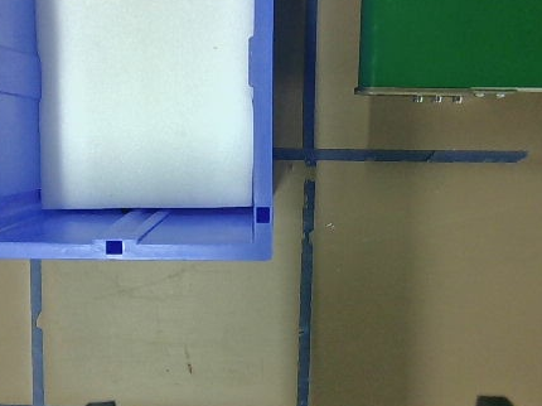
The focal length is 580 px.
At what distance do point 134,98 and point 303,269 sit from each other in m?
0.20

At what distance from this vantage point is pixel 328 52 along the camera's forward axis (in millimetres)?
488

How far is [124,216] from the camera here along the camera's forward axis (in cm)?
45.6

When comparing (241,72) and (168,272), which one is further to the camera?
(168,272)

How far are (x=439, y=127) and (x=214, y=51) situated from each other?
7.78 inches

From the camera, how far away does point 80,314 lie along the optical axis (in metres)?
0.52

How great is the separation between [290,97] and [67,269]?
247mm

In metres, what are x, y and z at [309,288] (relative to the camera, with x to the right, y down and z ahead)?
(0.034, 0.075, 0.513)

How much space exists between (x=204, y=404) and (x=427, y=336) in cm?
20.9

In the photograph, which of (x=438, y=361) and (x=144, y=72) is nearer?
(x=144, y=72)

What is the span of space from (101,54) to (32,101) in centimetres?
6.5

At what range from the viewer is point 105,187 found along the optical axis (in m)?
0.47

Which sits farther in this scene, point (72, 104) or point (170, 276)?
point (170, 276)

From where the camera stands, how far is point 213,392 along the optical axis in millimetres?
526

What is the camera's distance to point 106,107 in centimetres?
46.0

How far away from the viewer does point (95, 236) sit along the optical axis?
15.58 inches

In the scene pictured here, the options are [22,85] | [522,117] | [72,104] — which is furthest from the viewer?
[522,117]

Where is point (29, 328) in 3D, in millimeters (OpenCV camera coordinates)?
(-218, 113, 519)

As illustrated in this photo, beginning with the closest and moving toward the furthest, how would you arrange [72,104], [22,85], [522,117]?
[22,85]
[72,104]
[522,117]

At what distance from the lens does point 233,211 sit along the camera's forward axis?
474 millimetres

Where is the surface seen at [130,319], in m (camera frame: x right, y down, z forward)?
(-0.126, 0.104, 0.517)

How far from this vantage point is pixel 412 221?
1.660 feet

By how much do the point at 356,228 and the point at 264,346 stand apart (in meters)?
0.13
